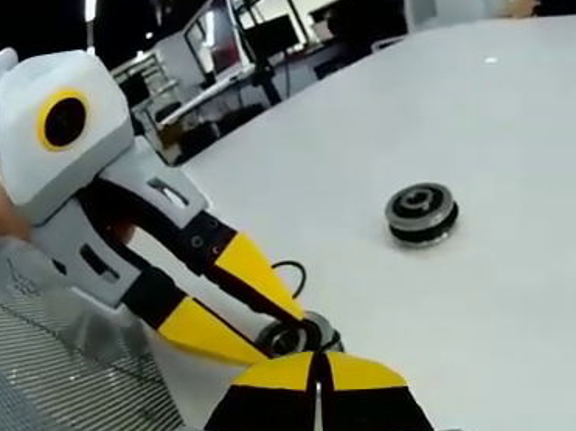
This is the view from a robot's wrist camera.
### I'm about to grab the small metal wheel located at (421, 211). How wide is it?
4.0 cm

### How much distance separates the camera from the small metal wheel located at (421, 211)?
17.9 cm

